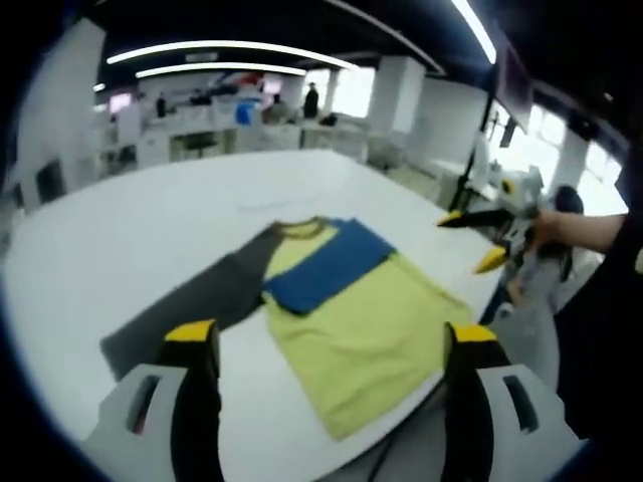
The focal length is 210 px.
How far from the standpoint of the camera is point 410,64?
303.4cm

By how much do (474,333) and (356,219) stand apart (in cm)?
52.4

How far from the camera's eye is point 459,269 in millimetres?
494

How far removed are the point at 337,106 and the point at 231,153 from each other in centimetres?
408.3

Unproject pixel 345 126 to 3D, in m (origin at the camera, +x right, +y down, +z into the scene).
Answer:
(0.231, -1.673, 2.993)

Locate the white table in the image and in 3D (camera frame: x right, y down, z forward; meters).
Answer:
[151, 221], at (-0.480, -0.035, 0.423)

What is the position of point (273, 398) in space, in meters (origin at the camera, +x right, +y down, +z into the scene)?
(-0.070, 0.204, 0.202)

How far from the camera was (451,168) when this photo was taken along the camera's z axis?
2.054 m

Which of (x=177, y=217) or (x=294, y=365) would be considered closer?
(x=294, y=365)

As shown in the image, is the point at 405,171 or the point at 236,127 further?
the point at 405,171

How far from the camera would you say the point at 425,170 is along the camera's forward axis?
14.785 feet

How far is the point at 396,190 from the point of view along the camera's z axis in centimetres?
91.1

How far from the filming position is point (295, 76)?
16.735 feet

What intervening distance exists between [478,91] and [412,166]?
8.375 ft

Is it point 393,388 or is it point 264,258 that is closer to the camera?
point 393,388

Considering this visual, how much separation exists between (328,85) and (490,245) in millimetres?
6212

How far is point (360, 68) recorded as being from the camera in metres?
4.253

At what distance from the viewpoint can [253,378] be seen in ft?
0.720
